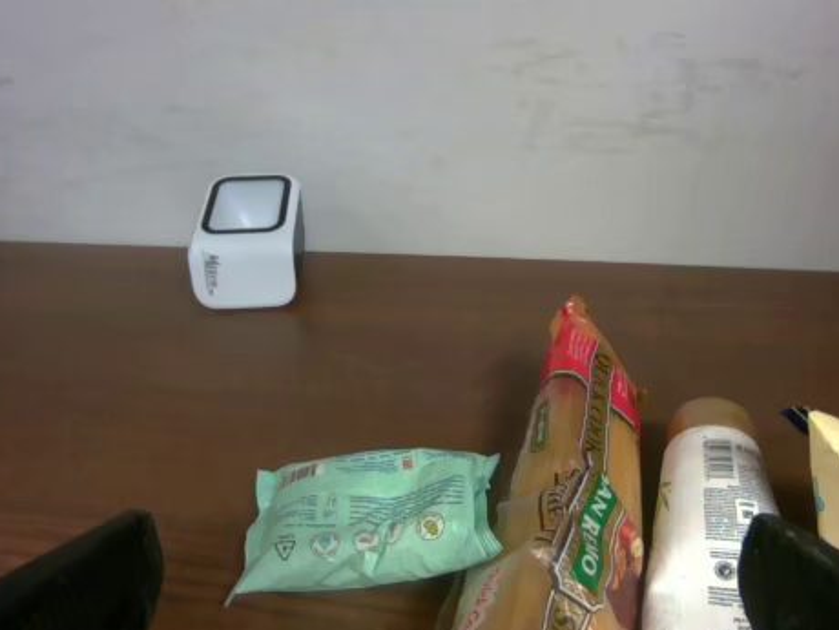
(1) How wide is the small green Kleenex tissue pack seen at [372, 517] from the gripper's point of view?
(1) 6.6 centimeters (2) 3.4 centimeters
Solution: 1
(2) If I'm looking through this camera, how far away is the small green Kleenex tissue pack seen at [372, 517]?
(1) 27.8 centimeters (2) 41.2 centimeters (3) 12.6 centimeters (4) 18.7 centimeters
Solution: 1
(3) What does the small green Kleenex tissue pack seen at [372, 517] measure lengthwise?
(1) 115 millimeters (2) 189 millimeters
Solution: 1
